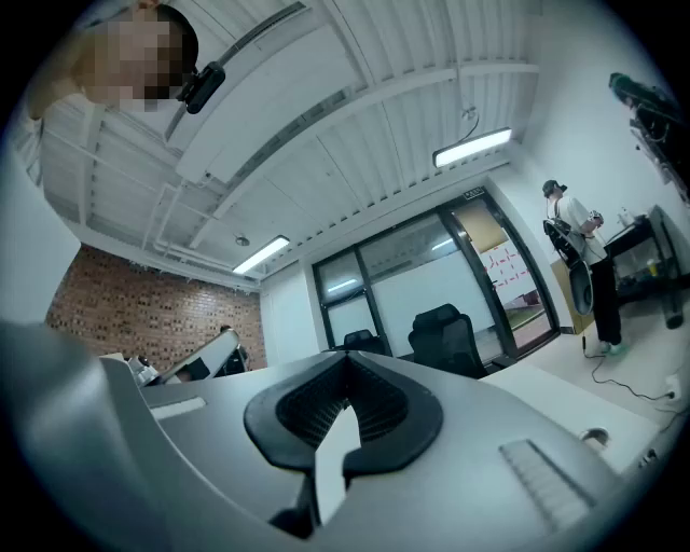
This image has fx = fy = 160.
Find out if pixel 267,265 is farther than 2 m from the camera
Reply YES or NO.
Answer: YES
what is distance of pixel 304,264 to the camera
I need it in m.
Answer: approx. 2.99 m
Which has the larger depth value, pixel 228,256 or pixel 455,260?
Answer: pixel 228,256
Is pixel 494,318 less than 3 m from the camera? Reply YES or NO.
Answer: YES
Am I right that pixel 280,166 is closer to the camera than pixel 309,204, or not? Reply YES or NO.
Answer: YES
What is the distance between pixel 267,265 and pixel 228,256, measured point to point? I need it in m.
Answer: approx. 0.84 m
I'm wondering how far pixel 304,264 is from pixel 494,318. I need it in m.
Answer: approx. 3.16 m
